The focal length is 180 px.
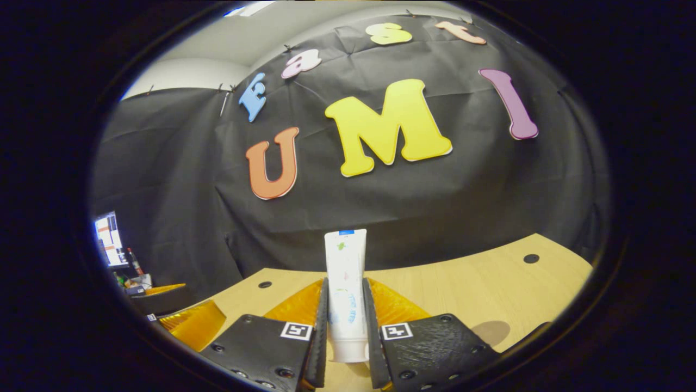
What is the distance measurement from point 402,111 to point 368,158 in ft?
0.669

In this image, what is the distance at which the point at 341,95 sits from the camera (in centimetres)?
53.1

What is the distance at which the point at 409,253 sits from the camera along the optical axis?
1.664 ft

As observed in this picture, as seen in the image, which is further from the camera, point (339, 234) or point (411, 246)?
point (411, 246)

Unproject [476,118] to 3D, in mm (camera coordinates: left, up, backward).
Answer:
(-374, 271, -352)

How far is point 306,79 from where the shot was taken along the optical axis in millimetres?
579

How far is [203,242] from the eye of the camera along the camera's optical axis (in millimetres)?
670

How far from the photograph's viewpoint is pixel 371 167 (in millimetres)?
524

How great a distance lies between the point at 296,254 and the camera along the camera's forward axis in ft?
2.143

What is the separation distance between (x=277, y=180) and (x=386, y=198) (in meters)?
0.445

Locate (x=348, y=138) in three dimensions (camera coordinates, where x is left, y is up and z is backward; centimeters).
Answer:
(0.4, 23.1, -54.0)

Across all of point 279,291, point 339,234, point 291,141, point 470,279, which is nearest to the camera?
point 339,234

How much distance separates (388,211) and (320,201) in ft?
0.778

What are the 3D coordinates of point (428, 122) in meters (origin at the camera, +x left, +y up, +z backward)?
(-0.232, 0.261, -0.426)

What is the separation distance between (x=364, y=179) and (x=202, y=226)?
903 mm

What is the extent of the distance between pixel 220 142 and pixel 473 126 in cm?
127.7

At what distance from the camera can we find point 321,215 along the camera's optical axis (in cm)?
59.8

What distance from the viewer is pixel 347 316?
0.097 meters

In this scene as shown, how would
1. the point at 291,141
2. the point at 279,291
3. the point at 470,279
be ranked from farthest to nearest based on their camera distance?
1. the point at 291,141
2. the point at 279,291
3. the point at 470,279

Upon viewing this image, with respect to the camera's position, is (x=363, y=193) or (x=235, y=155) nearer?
(x=363, y=193)

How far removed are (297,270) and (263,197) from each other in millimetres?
386

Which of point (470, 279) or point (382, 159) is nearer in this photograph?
point (470, 279)

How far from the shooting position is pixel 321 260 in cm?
61.1
